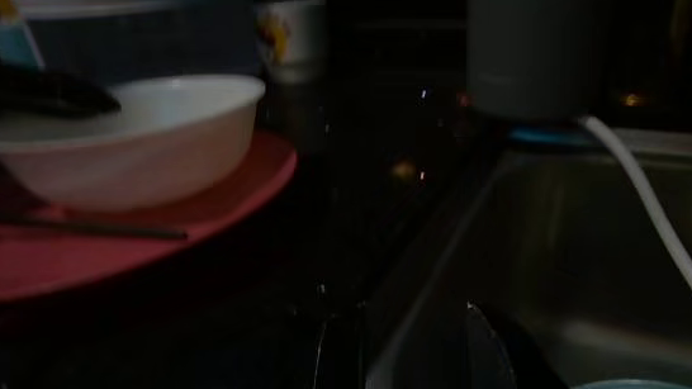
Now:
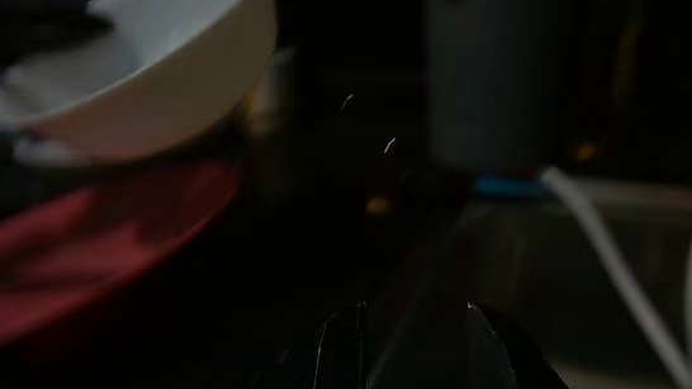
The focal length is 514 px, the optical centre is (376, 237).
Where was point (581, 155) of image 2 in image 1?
[629, 100]
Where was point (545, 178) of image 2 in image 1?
[586, 128]
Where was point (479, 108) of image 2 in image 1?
[522, 51]
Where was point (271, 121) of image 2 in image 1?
[304, 67]
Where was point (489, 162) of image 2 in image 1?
[530, 110]
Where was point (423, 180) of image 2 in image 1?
[460, 128]
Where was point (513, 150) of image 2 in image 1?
[556, 96]
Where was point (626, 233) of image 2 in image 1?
[673, 186]
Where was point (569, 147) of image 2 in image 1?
[615, 95]
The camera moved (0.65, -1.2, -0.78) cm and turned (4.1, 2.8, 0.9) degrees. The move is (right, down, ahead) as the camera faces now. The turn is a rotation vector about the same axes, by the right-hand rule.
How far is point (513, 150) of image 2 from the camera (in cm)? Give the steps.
Match in image 1: (556, 96)
Lens distortion: small
Without the rotation = (556, 96) rotated by (-4.1, -2.8, -0.9) degrees = (524, 134)
Shift in y = 134 - 150 = -16 px
Pixels from centre = 134 - 237 = -103 px
Depth = (focal length * move down - pixels from centre * move ahead) / shift = (514 * (-1.2) - (-103) * (-0.78)) / (-16) = (-616.8 - 80.34) / (-16) = -697.14 / (-16) = 43.6 cm
